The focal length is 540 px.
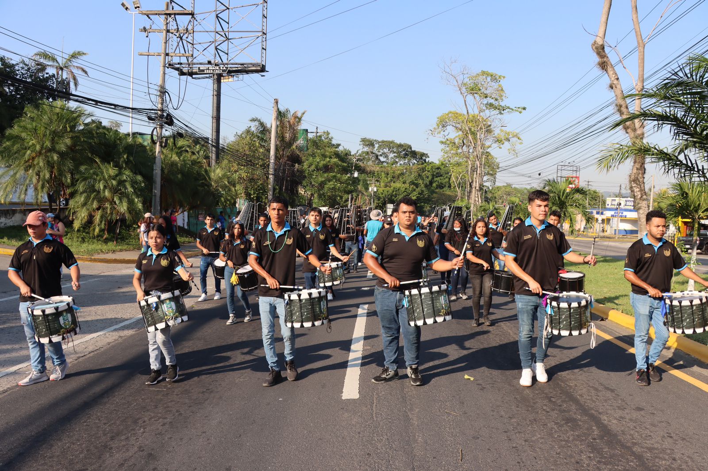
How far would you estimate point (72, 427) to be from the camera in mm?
4836

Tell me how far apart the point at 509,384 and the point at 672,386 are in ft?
5.73

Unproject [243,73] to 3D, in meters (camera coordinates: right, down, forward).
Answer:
(-7.61, -11.14, 37.31)

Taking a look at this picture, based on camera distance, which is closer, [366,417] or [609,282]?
[366,417]

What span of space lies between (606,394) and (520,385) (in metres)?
0.84

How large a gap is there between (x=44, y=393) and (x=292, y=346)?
265 centimetres

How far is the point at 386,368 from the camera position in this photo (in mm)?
6023

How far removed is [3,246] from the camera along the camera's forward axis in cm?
1966

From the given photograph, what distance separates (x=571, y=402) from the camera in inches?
210

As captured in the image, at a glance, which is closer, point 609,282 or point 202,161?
point 609,282

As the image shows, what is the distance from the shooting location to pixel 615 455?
13.6 feet

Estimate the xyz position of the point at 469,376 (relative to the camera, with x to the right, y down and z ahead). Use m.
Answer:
(1.31, 1.61, 6.19)

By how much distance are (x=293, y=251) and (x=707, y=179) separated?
326 inches

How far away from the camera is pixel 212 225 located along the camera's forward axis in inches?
464

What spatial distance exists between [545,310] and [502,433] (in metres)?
1.65

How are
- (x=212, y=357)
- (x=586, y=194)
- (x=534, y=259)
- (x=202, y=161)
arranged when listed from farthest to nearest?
(x=202, y=161) > (x=586, y=194) > (x=212, y=357) > (x=534, y=259)

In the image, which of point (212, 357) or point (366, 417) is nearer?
point (366, 417)

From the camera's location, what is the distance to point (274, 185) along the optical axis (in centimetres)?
3962

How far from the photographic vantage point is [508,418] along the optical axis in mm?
4918

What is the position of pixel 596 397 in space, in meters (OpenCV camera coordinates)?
(2.45, 1.64, 5.48)

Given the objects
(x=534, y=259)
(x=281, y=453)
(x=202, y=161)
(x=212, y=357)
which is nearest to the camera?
(x=281, y=453)

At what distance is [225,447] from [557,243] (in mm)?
3930

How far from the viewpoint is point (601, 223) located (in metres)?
67.2
